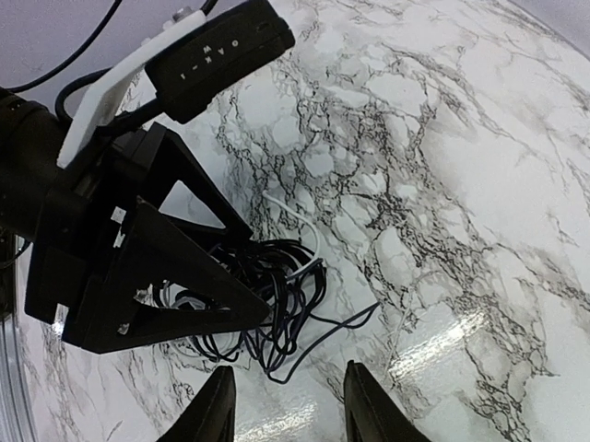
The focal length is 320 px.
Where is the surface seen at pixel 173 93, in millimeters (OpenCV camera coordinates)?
(-38, -42, 97)

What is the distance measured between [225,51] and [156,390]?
220 mm

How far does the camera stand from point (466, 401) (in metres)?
0.146

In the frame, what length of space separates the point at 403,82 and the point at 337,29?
0.361ft

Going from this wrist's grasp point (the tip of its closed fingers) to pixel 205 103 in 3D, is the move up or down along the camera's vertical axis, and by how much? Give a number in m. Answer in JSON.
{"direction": "up", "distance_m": 0.092}

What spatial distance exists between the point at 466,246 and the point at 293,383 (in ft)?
0.458

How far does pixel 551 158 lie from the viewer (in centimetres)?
18.7

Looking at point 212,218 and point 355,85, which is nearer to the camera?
point 212,218

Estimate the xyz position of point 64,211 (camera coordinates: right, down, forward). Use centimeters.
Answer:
(-6.7, -0.2, 7.9)

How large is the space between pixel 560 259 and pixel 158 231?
238mm

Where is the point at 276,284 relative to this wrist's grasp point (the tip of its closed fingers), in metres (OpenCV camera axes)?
(-0.008, -0.014, 0.089)

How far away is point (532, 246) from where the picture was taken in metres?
0.170

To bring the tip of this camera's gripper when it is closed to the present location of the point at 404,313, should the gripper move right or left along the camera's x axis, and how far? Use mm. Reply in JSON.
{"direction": "right", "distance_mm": 70}

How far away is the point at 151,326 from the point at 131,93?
0.344m

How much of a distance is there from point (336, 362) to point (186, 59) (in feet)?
0.573

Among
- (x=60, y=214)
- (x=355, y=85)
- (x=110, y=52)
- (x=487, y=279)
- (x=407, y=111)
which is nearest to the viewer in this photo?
(x=60, y=214)

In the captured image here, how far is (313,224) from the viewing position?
21.7cm

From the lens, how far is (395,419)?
6.1 centimetres

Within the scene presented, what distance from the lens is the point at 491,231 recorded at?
0.182 m

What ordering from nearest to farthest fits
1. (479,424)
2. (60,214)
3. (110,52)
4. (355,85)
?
1. (60,214)
2. (479,424)
3. (355,85)
4. (110,52)

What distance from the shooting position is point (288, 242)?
212 millimetres

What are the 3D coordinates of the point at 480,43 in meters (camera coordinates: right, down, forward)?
(0.197, -0.179, 0.249)

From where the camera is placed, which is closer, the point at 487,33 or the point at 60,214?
the point at 60,214

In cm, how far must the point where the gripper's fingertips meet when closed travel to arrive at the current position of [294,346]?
9.5

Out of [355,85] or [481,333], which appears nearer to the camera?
[481,333]

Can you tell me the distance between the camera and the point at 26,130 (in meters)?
0.092

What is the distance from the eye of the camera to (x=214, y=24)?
88 mm
